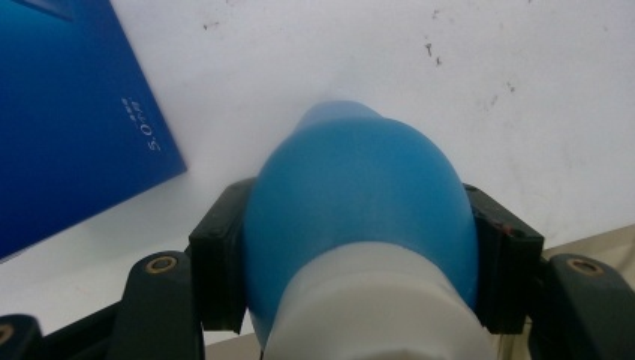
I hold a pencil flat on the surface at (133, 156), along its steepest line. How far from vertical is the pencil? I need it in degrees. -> Roughly 5°.
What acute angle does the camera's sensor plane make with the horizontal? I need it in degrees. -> Roughly 12°.
